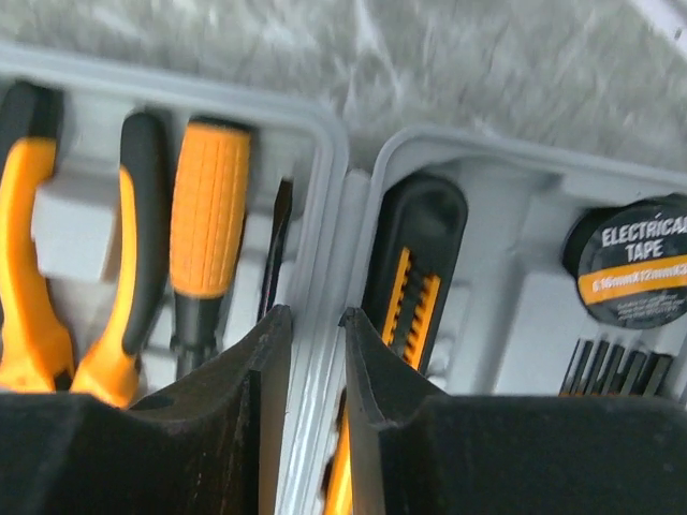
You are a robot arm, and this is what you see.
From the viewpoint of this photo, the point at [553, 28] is 14.7 cm away.
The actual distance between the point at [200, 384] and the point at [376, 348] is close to 3.9 cm.
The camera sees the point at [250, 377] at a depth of 8.9 cm.
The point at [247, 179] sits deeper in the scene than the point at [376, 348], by 4.7 cm.
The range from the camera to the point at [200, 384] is 8.2 cm.
